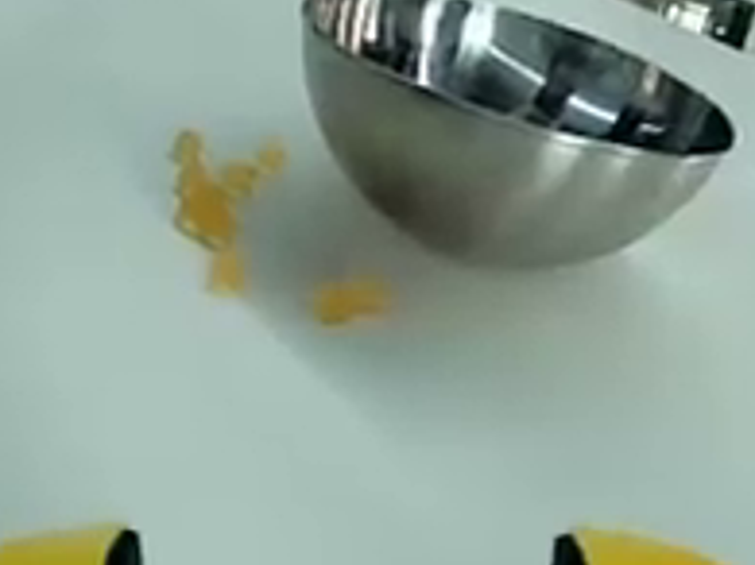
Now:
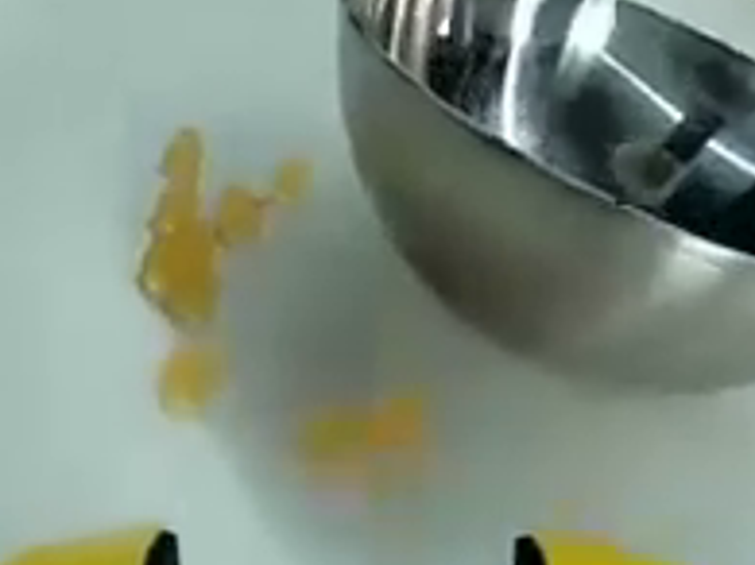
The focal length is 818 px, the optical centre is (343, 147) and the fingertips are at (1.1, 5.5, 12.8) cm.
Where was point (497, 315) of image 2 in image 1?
[438, 229]
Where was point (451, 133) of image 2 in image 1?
[395, 94]
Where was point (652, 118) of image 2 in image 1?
[525, 85]
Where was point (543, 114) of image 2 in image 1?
[454, 88]
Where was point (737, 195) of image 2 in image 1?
[598, 130]
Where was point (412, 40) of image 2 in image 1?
[350, 41]
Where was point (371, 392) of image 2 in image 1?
[352, 280]
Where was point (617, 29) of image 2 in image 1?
[500, 32]
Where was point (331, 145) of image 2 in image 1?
[302, 132]
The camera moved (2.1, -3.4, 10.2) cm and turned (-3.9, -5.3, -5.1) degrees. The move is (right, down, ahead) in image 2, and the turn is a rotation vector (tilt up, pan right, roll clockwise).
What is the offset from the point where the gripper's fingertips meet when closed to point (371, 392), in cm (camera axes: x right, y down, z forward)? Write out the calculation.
Match in image 1: (352, 280)
Lens distortion: small
With the camera's turn undone = (352, 280) rotated by (3.9, 5.3, 5.1) degrees = (418, 228)
Parallax in y = 228 - 392 = -164 px
Pixels from centre = 228 - 147 = 81 px
Depth = (focal length × move down - pixels from centre × move ahead) / parallax = (818 × (-3.4) - 81 × 10.2) / (-164) = (-2781.2 - 826.2) / (-164) = -3607.4 / (-164) = 22.0 cm
Right of the camera ≈ 0.8 cm
Down from the camera ≈ 6.8 cm
From the fingertips = (right, down, depth) - fingertips = (0.8, 6.8, 22.0) - (1.1, 5.5, 12.8) = (-0.3, 1.3, 9.2) cm
Between the fingers? no
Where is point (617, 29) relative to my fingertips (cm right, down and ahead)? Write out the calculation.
Match in image 1: (500, 32)
Lens distortion: too large to triangulate
Estimated depth ≈ 30.5 cm
Right of the camera ≈ 10.7 cm
Down from the camera ≈ -4.6 cm
From the fingertips = (right, down, depth) - fingertips = (10.7, -4.6, 30.5) - (1.1, 5.5, 12.8) = (9.6, -10.1, 17.7) cm
Between the fingers? no
